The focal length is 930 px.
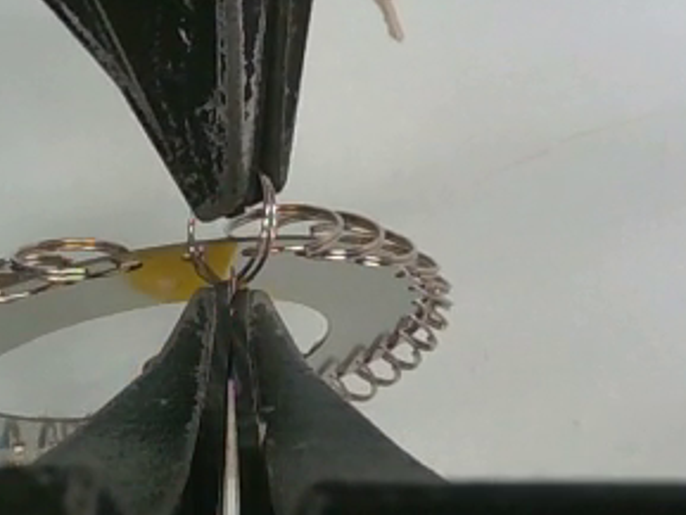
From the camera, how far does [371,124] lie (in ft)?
1.585

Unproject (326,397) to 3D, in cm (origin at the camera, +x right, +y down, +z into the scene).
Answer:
(-0.2, 1.5, 9.9)

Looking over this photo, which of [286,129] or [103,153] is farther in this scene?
[103,153]

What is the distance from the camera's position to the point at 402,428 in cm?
41.6

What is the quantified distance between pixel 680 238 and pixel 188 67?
0.458 m

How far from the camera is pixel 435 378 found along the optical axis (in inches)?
17.13

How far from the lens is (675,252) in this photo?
546 mm

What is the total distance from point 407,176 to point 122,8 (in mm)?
333

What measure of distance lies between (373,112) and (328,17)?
6.1 centimetres

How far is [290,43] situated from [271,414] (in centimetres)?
7.7

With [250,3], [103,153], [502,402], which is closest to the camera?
[250,3]

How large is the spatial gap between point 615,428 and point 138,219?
0.826 ft

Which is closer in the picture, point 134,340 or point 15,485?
point 15,485

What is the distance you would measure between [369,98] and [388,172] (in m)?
0.044

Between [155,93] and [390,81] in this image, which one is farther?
[390,81]

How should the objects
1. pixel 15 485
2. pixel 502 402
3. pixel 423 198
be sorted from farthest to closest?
pixel 423 198 > pixel 502 402 > pixel 15 485

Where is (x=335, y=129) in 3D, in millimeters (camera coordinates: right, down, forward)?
(-4, -65, 471)

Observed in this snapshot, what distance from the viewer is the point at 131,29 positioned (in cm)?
15.4

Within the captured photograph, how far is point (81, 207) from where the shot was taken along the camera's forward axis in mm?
387

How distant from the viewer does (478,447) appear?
16.93 inches

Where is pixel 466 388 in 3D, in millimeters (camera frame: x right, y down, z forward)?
(56, 60, 440)

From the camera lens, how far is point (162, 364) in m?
0.108

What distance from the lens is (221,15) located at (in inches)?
5.59
